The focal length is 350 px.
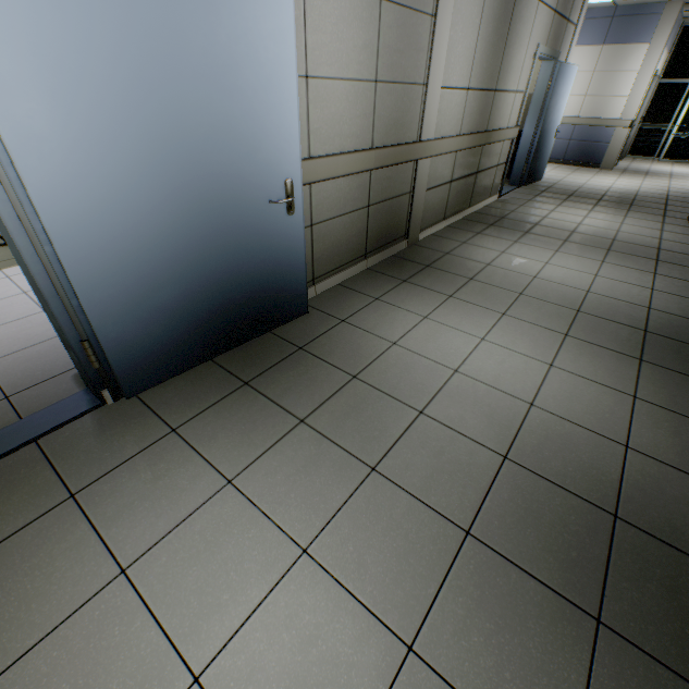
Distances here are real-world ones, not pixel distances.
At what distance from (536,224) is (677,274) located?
1900 millimetres

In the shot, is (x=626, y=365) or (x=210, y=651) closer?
(x=210, y=651)

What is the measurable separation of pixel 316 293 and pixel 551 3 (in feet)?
19.0

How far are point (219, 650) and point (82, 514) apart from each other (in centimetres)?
87

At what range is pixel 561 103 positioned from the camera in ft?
22.4

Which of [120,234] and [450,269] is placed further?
[450,269]

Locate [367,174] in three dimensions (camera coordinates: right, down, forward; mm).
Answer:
(212, -1565, 3203)

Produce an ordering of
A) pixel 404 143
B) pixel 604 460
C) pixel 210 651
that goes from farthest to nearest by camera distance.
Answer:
pixel 404 143
pixel 604 460
pixel 210 651

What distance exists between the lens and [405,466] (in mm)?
1784

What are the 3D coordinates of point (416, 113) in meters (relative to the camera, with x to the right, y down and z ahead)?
(0.71, -2.29, 3.44)

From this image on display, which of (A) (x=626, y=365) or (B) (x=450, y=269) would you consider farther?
(B) (x=450, y=269)

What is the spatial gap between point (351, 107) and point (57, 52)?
6.47 ft

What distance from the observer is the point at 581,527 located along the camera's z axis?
155cm

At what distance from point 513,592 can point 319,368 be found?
156 centimetres

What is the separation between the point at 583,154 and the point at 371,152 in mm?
9714

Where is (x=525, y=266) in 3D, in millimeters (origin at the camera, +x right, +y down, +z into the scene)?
(2042, -887, 3922)

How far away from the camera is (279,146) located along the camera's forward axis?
82.9 inches

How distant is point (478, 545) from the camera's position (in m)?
1.48

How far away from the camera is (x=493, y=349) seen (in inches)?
103

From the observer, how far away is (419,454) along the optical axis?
6.05ft

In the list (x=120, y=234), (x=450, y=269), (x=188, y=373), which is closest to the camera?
(x=120, y=234)

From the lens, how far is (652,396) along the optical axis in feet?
7.34

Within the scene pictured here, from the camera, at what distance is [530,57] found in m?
5.17
